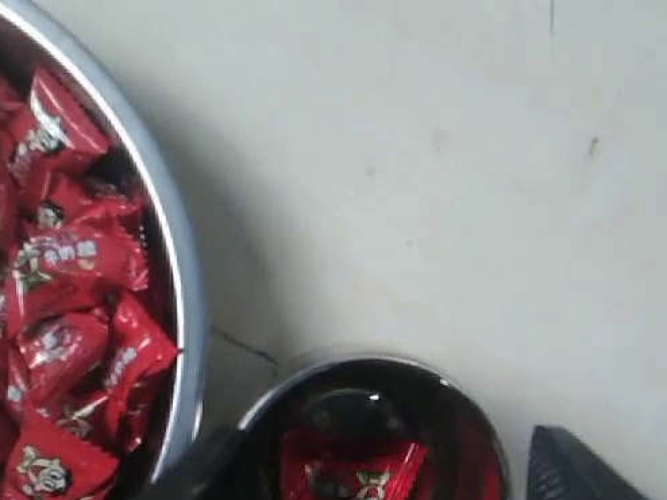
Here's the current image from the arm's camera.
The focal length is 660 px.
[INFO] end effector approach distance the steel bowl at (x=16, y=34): 105 mm
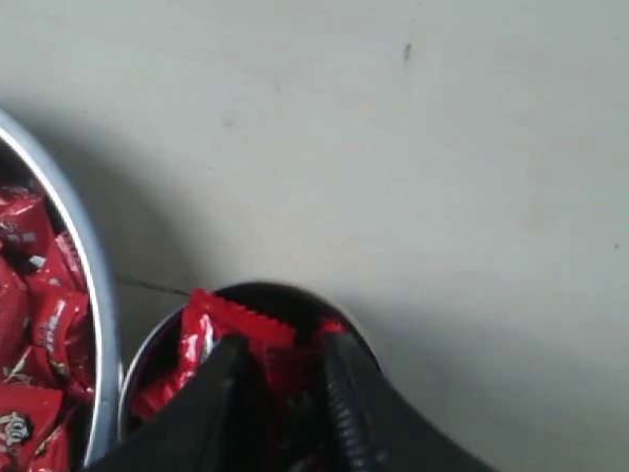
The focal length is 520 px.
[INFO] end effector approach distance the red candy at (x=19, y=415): 45 mm
